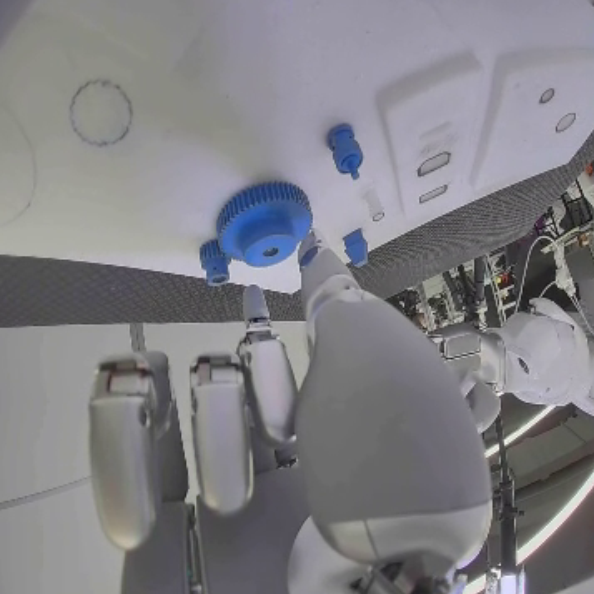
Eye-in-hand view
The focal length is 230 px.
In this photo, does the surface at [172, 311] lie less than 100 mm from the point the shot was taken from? Nope.
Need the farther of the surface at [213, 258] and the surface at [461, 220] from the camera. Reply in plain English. The surface at [461, 220] is further.
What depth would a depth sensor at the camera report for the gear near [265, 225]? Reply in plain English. Looks like 131 mm.
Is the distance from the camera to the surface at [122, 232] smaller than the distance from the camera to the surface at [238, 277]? Yep.
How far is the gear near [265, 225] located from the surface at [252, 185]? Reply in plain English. 20 mm
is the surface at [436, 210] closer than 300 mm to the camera Yep.
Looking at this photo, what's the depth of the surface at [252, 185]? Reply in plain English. Around 120 mm.
